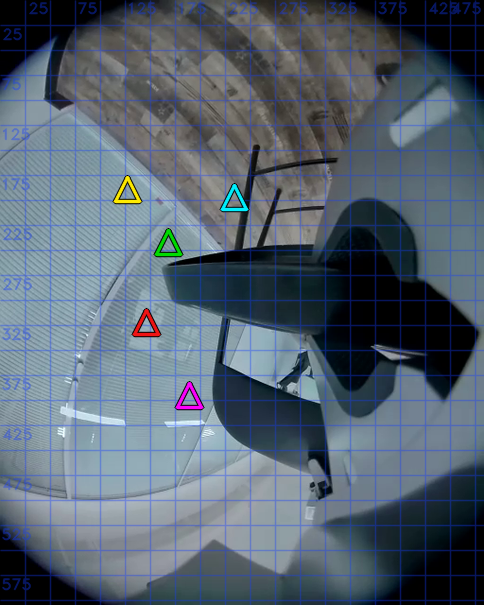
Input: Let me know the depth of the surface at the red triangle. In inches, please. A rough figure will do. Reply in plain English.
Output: In this image, the depth of the surface at the red triangle is roughly 31 inches.
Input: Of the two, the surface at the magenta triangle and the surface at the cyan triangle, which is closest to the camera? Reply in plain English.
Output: Of the surface at the magenta triangle and the surface at the cyan triangle, the shallower in depth is the surface at the cyan triangle.
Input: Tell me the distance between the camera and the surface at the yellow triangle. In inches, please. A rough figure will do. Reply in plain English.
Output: The distance between the camera and the surface at the yellow triangle comes out to 23 inches.
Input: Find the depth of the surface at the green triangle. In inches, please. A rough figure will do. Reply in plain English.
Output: The depth of the surface at the green triangle is 33 inches.
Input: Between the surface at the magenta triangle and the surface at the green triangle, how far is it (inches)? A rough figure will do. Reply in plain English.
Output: Measured point to point, the surface at the green triangle and the surface at the magenta triangle are 47 inches apart.
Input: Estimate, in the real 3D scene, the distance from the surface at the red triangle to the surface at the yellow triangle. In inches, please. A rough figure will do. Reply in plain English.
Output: The straight-line distance between the surface at the red triangle and the surface at the yellow triangle is 33 inches.
